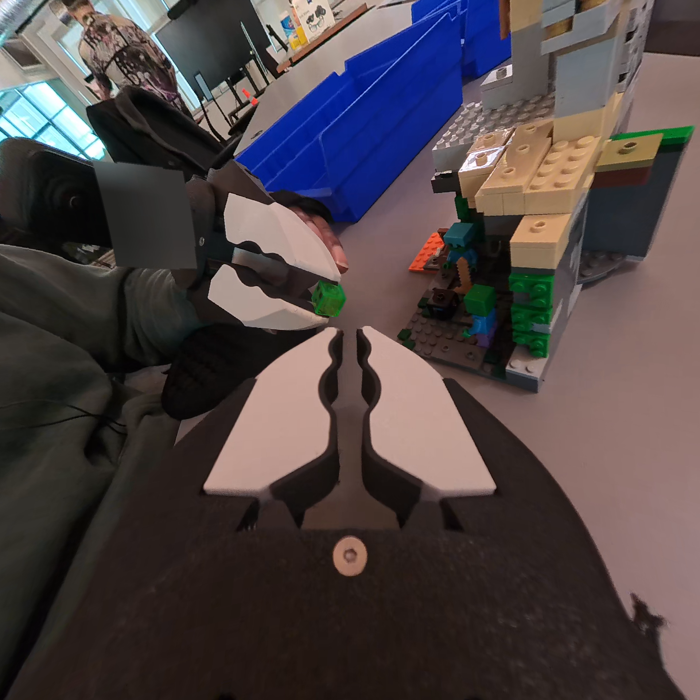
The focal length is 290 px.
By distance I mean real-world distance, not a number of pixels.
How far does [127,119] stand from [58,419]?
1270mm

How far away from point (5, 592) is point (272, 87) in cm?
173.4

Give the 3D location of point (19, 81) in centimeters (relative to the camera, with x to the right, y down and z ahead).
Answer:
(-503.4, -408.0, 446.8)

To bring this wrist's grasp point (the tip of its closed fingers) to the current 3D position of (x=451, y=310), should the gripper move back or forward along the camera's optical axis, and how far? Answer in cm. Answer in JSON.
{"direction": "forward", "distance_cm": 6.2}

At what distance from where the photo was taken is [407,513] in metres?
0.072

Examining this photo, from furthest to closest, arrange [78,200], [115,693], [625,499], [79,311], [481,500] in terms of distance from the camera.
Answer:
[79,311]
[78,200]
[625,499]
[481,500]
[115,693]

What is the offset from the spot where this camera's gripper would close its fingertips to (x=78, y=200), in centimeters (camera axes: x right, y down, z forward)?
(-14.3, -7.0, 1.1)

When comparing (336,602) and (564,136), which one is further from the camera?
(564,136)

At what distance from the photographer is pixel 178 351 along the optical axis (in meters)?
0.336

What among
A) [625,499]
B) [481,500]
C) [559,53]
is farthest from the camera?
[625,499]

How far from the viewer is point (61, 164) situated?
0.145 metres

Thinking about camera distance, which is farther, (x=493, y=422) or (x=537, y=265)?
(x=537, y=265)

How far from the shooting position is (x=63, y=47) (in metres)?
4.722

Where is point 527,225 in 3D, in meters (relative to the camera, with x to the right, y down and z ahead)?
(0.069, -0.049, 0.115)

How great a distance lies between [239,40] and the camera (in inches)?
179.18

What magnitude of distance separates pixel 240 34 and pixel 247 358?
6.631 meters

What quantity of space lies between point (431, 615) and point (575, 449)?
0.135 metres

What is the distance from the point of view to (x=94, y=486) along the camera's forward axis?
0.230m

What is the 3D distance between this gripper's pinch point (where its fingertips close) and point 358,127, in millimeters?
282

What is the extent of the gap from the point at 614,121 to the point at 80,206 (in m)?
0.256

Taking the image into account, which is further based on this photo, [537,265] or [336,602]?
[537,265]

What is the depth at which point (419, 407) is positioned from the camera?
8.4 cm

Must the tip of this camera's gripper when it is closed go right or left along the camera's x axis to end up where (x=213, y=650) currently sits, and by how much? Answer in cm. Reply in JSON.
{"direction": "left", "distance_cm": 1.9}

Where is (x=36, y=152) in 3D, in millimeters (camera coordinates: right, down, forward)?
(-146, -92, 137)

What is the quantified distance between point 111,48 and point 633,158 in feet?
7.491

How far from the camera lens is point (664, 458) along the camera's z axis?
12.4 centimetres

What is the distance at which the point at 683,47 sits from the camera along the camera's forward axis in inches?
10.94
